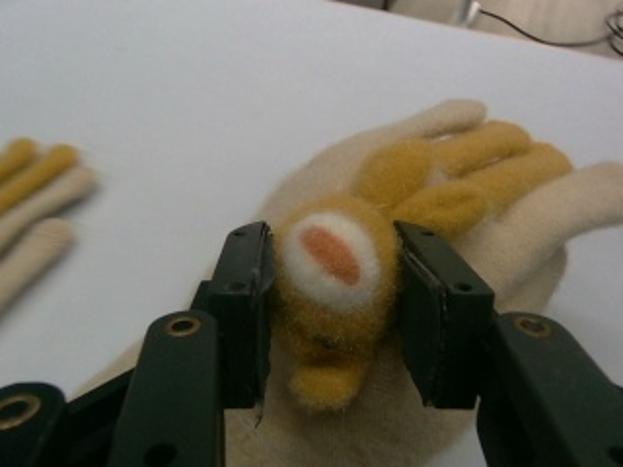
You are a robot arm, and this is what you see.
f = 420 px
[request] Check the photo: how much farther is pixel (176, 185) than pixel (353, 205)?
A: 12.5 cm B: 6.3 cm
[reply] A: 12.5 cm
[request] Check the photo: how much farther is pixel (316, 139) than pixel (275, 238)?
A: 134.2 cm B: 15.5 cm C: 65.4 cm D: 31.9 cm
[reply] B: 15.5 cm
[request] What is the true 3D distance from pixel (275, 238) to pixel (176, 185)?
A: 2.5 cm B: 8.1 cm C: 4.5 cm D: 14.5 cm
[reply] D: 14.5 cm
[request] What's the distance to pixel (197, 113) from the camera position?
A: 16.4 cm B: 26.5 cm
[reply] B: 26.5 cm
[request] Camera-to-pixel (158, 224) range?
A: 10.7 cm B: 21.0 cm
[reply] B: 21.0 cm
